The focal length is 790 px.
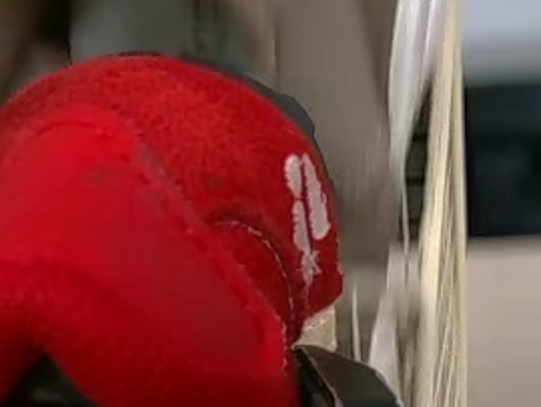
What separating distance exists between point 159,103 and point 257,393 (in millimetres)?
35

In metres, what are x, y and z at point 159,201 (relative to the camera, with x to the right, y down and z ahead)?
(-0.010, 0.000, 0.072)

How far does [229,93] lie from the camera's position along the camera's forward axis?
0.313 ft

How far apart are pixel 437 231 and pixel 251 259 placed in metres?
0.088

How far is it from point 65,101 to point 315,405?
4.2 cm

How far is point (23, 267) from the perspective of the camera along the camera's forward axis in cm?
6.1

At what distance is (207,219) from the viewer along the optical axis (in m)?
0.079

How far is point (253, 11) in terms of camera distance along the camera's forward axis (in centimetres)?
12.8

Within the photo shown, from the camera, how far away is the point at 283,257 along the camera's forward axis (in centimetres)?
9.2

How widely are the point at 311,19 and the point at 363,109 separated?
20mm

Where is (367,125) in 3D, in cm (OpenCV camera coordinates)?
(1.7, -1.3, 14.6)

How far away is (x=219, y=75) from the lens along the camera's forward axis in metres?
0.098

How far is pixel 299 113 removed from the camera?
0.134m

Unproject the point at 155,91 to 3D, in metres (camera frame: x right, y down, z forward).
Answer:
(-0.013, -0.012, 0.089)

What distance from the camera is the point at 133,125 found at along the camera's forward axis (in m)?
0.082

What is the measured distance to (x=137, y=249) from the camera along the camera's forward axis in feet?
0.218

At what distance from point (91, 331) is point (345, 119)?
9.0 centimetres
